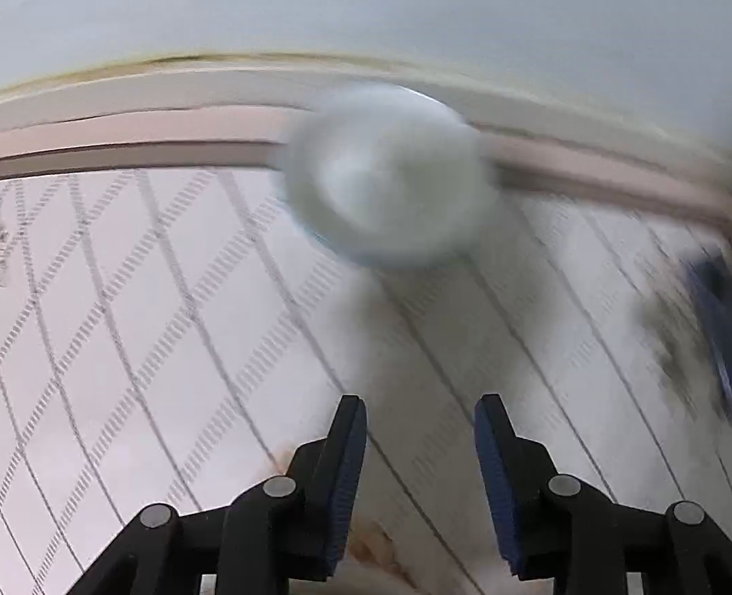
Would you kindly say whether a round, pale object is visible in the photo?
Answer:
Yes, there is a round, pale object in view.
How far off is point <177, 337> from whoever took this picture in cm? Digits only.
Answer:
23.6
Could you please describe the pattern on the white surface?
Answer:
It has a crisscross pattern of thin dark lines and bands of short grey dashes.
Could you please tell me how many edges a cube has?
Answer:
Twelve edges.
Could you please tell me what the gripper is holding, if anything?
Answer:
Nothing; it looks empty.
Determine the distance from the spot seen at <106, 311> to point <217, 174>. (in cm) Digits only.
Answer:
11.7
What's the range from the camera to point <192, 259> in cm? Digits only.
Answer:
25.0
